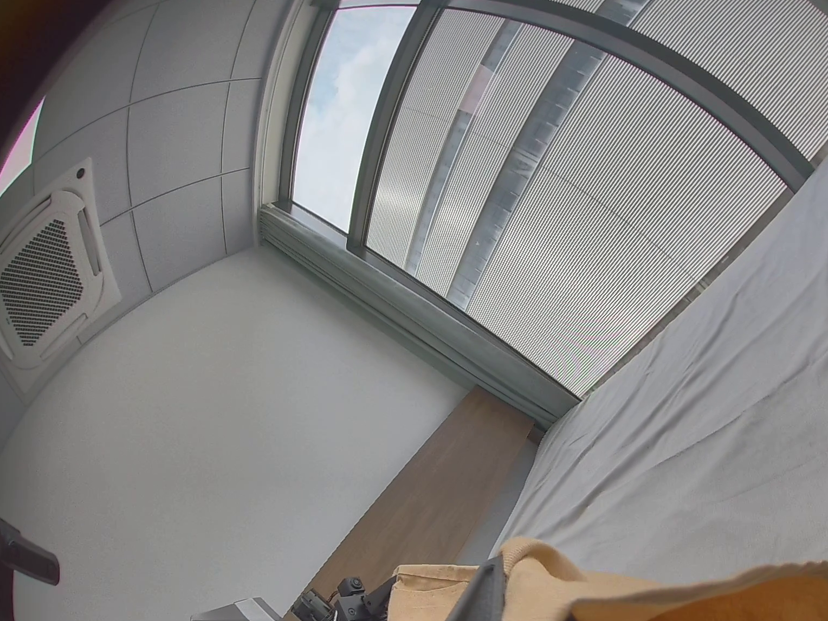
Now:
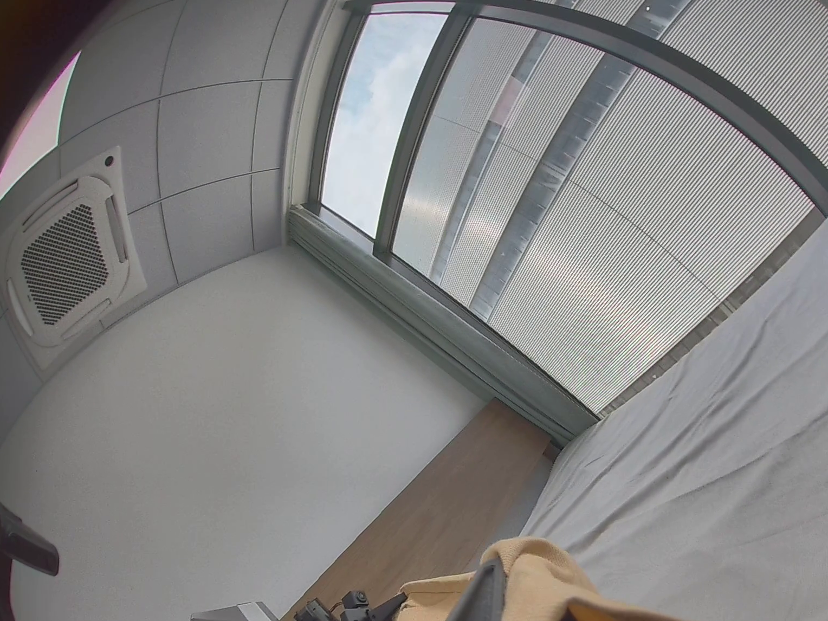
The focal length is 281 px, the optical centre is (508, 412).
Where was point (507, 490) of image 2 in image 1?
[494, 474]
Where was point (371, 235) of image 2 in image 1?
[344, 230]
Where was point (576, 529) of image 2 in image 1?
[563, 505]
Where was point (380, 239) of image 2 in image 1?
[354, 233]
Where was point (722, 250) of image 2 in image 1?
[692, 229]
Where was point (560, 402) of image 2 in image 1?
[541, 385]
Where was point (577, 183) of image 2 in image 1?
[549, 170]
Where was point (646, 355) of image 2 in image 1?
[623, 334]
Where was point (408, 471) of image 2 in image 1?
[395, 462]
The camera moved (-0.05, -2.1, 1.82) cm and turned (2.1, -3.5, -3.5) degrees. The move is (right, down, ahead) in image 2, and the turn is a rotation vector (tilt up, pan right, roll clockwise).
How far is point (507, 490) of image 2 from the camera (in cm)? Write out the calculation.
Match in image 1: (494, 474)
Lens distortion: small
Without the rotation = (494, 474) rotated by (-2.1, 3.5, 3.5) degrees = (507, 484)
Shift in y = 484 - 490 = -6 px, too small to triangulate
Depth ~ 126.0 cm
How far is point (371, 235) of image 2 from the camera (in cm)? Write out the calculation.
Match in image 1: (344, 230)
Lens distortion: too large to triangulate
Depth ~ 157.1 cm
